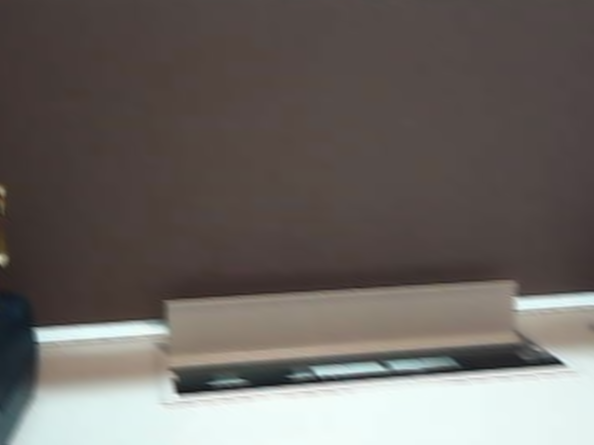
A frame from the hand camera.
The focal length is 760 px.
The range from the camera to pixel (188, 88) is 70.9 cm.
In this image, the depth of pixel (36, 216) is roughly 70.9 cm.
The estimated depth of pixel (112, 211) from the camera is 72.4 cm.
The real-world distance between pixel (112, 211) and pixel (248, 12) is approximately 22.5 cm.
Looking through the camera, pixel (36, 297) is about 72.9 cm away.
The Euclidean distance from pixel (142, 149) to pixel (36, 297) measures 18.0 cm.
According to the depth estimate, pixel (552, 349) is 77.8 cm from the camera.
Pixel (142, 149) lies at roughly 71.5 cm from the camera.
